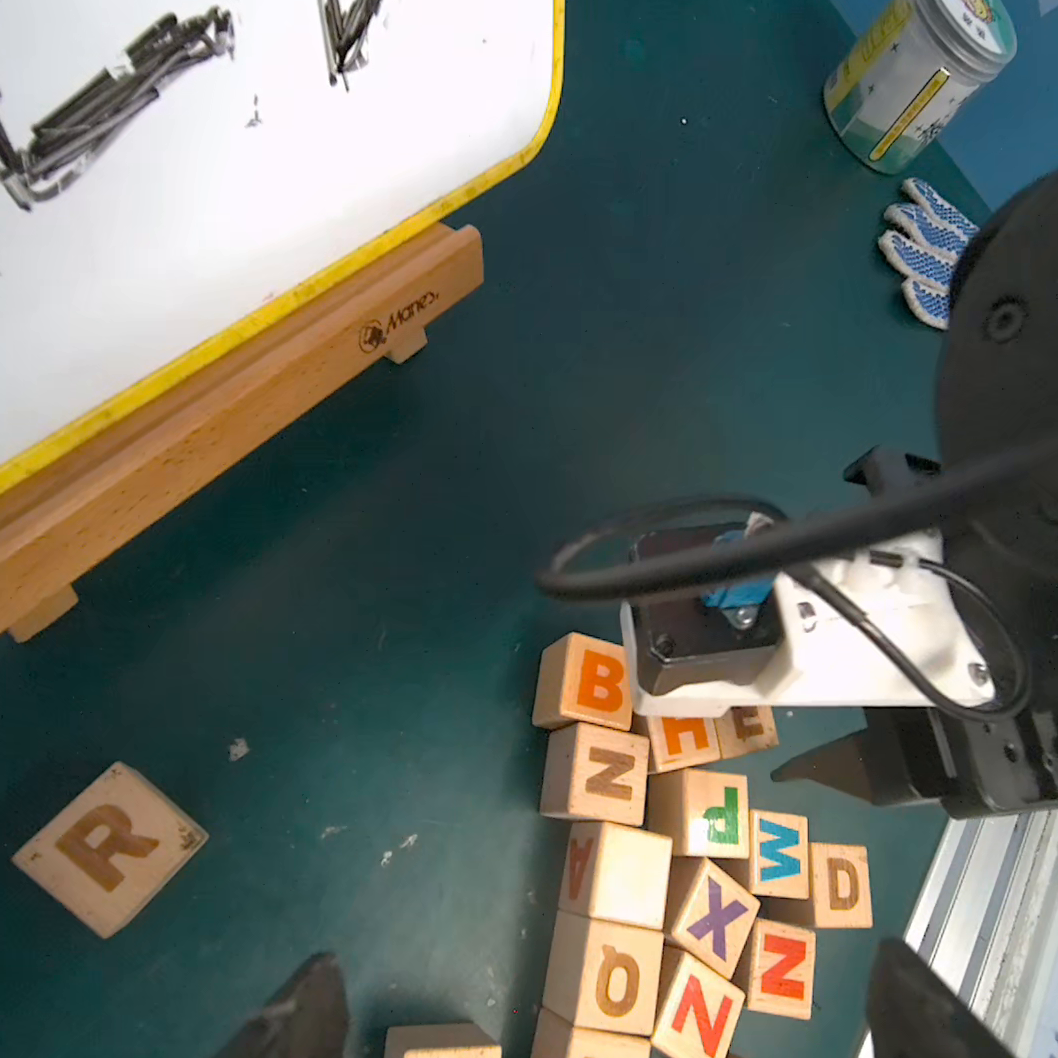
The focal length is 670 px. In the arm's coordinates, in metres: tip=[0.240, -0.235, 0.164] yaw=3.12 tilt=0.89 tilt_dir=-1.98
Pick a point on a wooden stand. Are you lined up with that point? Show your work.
Wooden stand: pixel (196, 438)
Where the gripper would land, going straight down: (408, 870)
Offset right in the image ~ -0.075 m
Offset up in the image ~ 0.106 m
Image right, in the arm's axes = (cos(yaw), sin(yaw)) = (cos(3.12), sin(3.12)) = (-1.000, 0.022)
Image up, in the arm's axes = (-sin(yaw), cos(yaw)) = (-0.022, -1.000)
Move = offset right * image right + offset up * image up = -0.075 * (-1.000, 0.022) + 0.106 * (-0.022, -1.000) = (0.073, -0.108) m
Target = tip + move = (0.240, -0.235) + (0.073, -0.108) = (0.313, -0.343) m
Length of the move = sqrt(0.073**2 + (-0.108)**2) = 0.130 m
Lined up (within 0.02 m)? 0.130 >= 0.02, so no
